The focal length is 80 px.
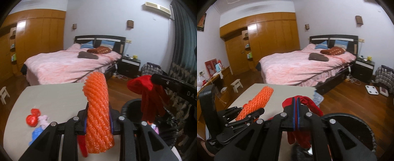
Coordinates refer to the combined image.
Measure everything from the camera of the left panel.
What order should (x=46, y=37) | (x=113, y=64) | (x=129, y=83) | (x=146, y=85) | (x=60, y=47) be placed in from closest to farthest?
(x=146, y=85)
(x=129, y=83)
(x=113, y=64)
(x=46, y=37)
(x=60, y=47)

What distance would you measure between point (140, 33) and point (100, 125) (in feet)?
7.596

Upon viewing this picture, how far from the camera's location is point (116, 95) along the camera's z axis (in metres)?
1.193

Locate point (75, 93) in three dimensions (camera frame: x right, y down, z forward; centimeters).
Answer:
(-12.3, 5.0, 39.2)

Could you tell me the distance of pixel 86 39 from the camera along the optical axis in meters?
2.279

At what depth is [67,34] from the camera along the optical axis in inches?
102.96

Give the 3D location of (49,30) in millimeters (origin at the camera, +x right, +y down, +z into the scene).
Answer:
(-1983, -2204, 1995)

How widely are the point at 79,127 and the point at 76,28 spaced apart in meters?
3.289

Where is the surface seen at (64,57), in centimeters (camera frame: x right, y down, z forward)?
(-56.8, -45.8, 112.8)

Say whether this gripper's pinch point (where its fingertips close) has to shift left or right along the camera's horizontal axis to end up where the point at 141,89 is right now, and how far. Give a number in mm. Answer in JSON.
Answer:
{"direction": "right", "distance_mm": 89}

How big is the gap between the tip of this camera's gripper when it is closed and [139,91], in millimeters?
92

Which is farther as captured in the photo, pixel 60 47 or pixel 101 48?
pixel 60 47

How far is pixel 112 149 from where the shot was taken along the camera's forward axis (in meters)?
0.168

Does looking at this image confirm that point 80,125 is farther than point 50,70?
No

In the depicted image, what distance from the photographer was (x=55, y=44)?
8.564ft

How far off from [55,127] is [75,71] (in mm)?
744

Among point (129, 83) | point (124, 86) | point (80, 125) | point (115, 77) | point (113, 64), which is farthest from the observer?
point (115, 77)

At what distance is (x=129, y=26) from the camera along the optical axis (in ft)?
4.821

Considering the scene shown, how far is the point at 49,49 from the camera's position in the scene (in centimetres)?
244.8

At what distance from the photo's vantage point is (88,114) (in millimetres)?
80

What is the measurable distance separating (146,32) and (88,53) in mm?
1745

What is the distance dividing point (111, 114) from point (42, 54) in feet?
6.471

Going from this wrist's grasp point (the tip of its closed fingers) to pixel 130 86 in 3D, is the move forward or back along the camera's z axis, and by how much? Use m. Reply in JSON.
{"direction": "forward", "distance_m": 0.024}

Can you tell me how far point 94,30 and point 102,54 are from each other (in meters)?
1.243

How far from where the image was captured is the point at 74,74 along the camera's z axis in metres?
0.730

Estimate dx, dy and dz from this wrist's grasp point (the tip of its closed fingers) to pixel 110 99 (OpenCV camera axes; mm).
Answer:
(173, 194, 965)
